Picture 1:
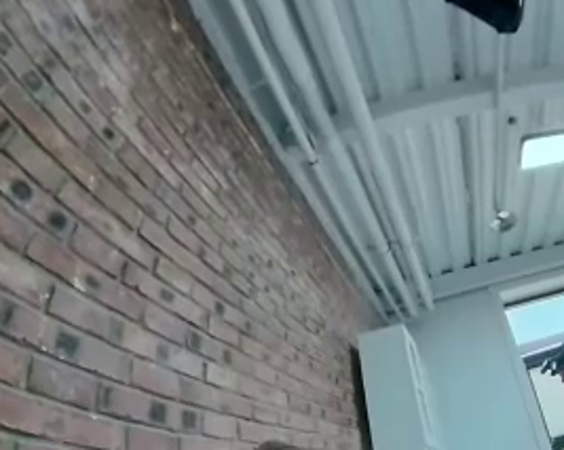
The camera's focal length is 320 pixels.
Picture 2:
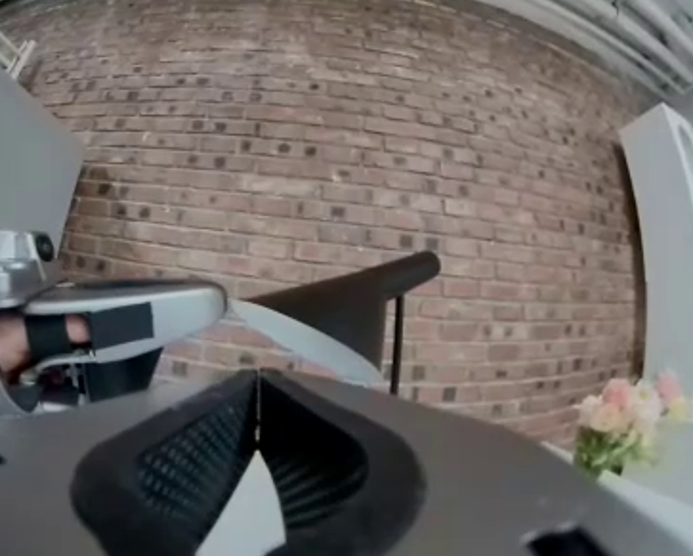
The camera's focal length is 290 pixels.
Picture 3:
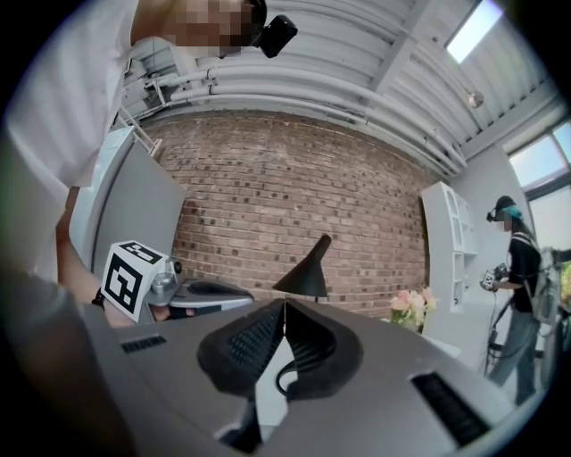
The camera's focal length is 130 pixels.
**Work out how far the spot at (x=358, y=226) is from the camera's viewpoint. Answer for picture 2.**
It's 0.80 m away.

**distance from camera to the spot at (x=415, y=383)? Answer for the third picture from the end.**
Close to 1.34 m.

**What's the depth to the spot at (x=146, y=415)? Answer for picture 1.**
Maybe 0.56 m.

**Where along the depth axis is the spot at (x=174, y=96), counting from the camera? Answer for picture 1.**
Its depth is about 1.01 m.

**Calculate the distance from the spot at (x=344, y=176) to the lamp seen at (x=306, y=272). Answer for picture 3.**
It's about 0.99 m.

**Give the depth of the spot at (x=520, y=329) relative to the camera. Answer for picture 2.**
0.91 m.

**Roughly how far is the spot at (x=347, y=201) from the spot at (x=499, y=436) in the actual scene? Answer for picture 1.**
Somewhere around 2.26 m.

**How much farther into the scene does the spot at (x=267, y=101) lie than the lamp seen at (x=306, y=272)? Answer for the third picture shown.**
Approximately 0.74 m.

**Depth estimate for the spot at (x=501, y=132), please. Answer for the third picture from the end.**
Its depth is about 1.83 m.

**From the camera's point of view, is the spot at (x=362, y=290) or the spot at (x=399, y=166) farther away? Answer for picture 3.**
Farther: the spot at (x=399, y=166)

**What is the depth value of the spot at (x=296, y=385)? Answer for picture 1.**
Roughly 1.05 m.

